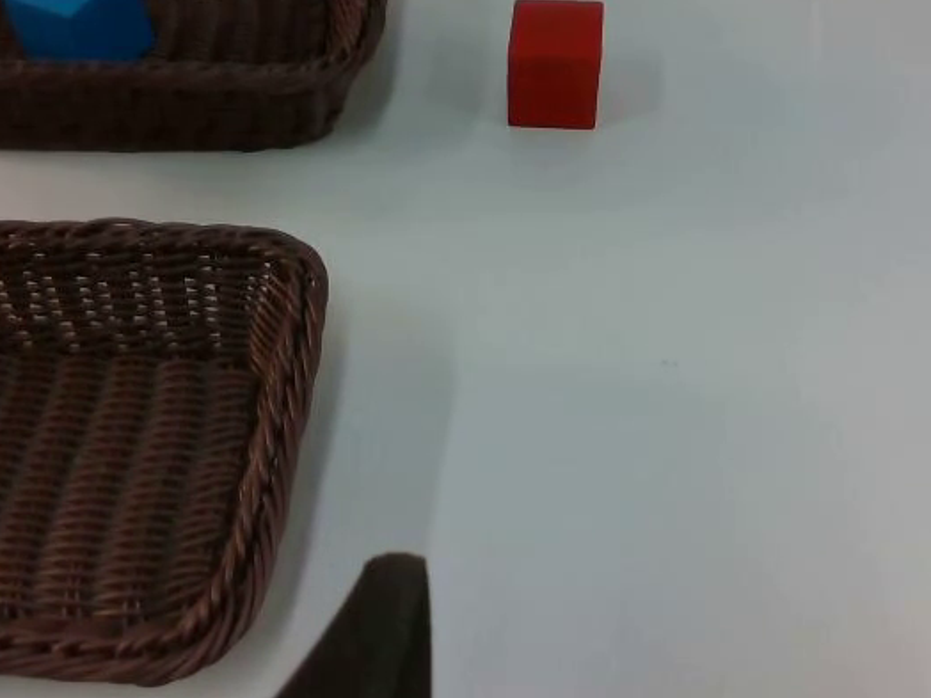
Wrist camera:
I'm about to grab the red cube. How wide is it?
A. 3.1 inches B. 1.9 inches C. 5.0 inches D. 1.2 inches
B. 1.9 inches

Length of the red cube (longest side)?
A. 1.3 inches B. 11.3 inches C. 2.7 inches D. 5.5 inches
C. 2.7 inches

